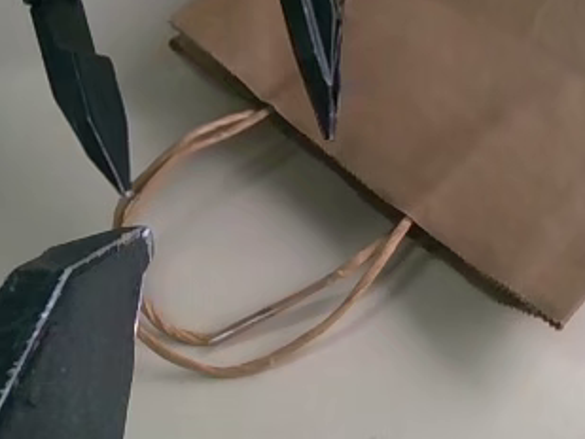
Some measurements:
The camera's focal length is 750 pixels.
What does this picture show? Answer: It shows a brown paper bag with looped handles lying on a light surface, with dark gripper fingers around it.
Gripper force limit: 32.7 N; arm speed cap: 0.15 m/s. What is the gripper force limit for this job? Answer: The gripper force limit is 32.7 N.
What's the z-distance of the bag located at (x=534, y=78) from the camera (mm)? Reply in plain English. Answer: The bag located at (x=534, y=78) lies at roughly 280 mm from the camera.
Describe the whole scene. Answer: A brown paper bag with twisted handles lies on a plain, pale surface. Dark, pointed gripper fingers reach into view from the left and the top, close to the bag and its handles.
